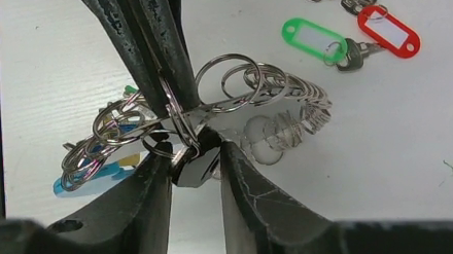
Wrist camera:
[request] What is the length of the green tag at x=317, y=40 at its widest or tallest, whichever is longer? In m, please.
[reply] 0.048
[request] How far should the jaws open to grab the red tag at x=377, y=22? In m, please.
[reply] 0.023
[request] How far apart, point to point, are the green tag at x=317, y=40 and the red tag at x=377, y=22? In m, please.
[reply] 0.044
